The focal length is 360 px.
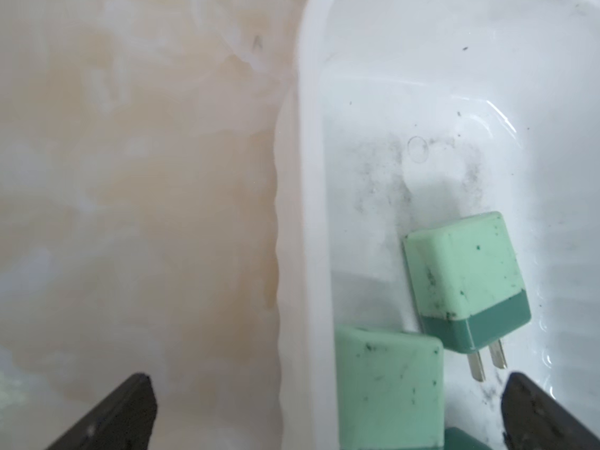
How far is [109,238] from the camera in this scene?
0.122m

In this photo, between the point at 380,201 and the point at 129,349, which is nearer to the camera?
the point at 129,349

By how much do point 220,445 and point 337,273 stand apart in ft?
0.221

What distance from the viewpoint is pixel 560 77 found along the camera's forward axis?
148 mm

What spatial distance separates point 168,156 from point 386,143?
90mm

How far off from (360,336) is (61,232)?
0.322 ft

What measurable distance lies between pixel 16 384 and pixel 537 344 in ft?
0.694

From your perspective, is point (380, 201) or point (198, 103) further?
point (380, 201)

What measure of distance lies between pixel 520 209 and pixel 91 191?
192 millimetres

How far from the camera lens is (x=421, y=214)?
160 millimetres

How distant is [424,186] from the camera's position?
162mm

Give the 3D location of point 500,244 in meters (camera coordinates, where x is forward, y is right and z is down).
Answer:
(0.142, 0.083, 0.007)

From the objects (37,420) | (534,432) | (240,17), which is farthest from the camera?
(240,17)

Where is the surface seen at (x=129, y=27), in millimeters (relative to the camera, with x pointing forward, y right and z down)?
(128, -60, -66)

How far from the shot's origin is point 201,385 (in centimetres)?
12.7

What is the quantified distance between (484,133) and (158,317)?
0.549ft

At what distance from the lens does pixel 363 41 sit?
139 mm

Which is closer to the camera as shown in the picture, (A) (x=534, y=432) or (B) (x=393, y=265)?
(A) (x=534, y=432)

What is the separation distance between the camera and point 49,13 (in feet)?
0.395

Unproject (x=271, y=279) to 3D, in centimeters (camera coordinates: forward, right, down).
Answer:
(13.7, -1.0, 1.8)

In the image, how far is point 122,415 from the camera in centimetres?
8.7

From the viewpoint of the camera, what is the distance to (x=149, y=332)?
0.124 metres

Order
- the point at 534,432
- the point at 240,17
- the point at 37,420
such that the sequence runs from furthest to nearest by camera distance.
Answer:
the point at 240,17 > the point at 37,420 > the point at 534,432
